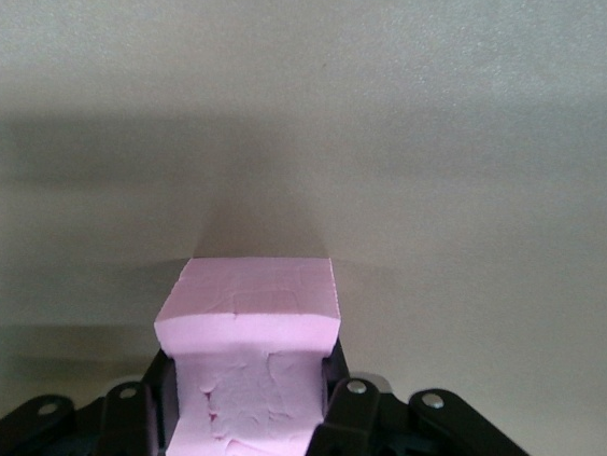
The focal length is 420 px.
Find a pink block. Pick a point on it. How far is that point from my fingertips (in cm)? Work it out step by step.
Where the fingertips would meet: at (252, 350), depth ≈ 16.4 cm
Pink block: at (248, 327), depth ≈ 13.2 cm
Ahead = object depth - fingertip depth = 13.2 - 16.4 = -3.2 cm
Right of the fingertips ≈ 0.1 cm
Down from the fingertips ≈ -1.9 cm
Total distance = √(ahead² + right² + down²) = √((-3.2)² + 0.1² + (-1.9)²) = 3.7 cm
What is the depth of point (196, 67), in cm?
16.7
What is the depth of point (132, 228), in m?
0.18
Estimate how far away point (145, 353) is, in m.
0.20
